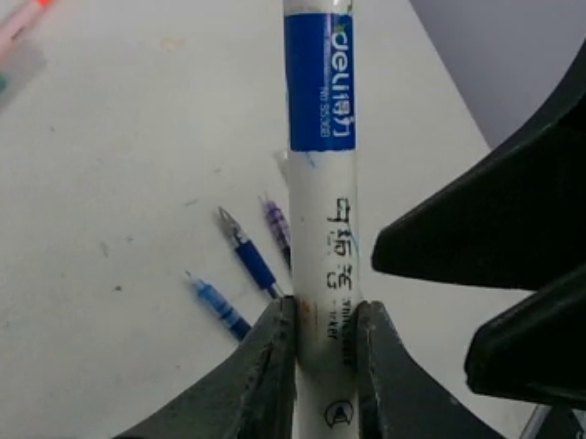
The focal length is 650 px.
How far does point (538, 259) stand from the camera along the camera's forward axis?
0.207 metres

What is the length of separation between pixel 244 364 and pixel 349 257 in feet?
0.147

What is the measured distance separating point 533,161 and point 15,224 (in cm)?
22.8

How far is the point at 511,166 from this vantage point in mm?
198

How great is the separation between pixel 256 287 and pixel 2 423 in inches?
6.01

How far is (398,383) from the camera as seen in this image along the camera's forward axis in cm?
9.3

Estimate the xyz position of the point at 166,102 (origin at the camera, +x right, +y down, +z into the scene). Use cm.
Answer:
(-7.4, -6.9, 39.5)

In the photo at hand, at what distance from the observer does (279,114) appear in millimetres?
461

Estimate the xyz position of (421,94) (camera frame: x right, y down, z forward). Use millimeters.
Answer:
(124, -121, 616)

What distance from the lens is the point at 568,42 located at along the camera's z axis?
2.102 feet

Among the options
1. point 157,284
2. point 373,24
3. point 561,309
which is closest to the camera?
point 561,309

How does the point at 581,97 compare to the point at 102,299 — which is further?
the point at 102,299

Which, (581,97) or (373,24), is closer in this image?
(581,97)

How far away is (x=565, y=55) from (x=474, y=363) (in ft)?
1.977

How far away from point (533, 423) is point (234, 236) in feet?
1.065

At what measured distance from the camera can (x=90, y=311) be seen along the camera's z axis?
0.315 m

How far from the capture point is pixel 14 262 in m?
0.300

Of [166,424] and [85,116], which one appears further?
[85,116]

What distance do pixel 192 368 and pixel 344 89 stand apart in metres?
0.237

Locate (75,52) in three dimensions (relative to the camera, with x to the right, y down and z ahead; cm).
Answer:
(-11.6, -9.0, 36.5)

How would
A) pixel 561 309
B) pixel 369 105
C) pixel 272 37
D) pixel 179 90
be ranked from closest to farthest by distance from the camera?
pixel 561 309 → pixel 179 90 → pixel 272 37 → pixel 369 105

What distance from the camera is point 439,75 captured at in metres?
0.661

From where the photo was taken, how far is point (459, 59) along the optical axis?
0.714m
